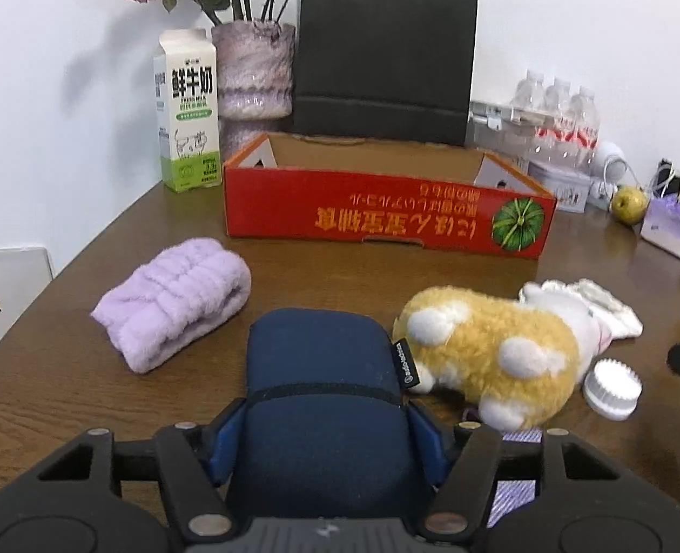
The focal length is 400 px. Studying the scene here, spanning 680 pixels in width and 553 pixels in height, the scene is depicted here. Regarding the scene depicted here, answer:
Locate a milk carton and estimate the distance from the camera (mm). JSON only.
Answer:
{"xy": [188, 121], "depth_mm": 488}

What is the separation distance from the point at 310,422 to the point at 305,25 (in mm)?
544

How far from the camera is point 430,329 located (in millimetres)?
189

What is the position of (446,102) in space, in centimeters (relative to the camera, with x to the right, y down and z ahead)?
(15.6, -25.5, 53.7)

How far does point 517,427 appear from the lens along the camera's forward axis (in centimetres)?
16.5

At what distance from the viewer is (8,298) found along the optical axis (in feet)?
2.44

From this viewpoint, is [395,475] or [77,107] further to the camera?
[77,107]

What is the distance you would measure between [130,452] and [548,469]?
0.332 feet

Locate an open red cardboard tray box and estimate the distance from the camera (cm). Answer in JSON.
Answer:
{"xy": [385, 218], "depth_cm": 37.2}

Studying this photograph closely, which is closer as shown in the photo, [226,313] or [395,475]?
[395,475]

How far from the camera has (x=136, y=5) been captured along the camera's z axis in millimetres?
521

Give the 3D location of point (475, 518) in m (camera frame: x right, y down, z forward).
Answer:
(0.024, 0.041, 0.058)

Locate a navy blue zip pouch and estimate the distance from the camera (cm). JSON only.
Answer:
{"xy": [323, 380], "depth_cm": 13.8}

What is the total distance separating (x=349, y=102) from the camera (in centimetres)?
53.9

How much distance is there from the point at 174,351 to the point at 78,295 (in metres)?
0.13

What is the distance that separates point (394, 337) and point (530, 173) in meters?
0.55

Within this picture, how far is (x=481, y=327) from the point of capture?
182 mm

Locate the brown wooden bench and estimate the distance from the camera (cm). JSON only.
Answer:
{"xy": [61, 380], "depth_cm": 19.4}

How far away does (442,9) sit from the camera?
0.47m

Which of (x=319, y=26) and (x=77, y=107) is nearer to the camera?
(x=319, y=26)

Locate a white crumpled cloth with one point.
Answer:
[596, 305]

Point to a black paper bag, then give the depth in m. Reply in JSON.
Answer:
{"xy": [385, 56], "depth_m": 0.511}

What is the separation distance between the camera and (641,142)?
673 mm
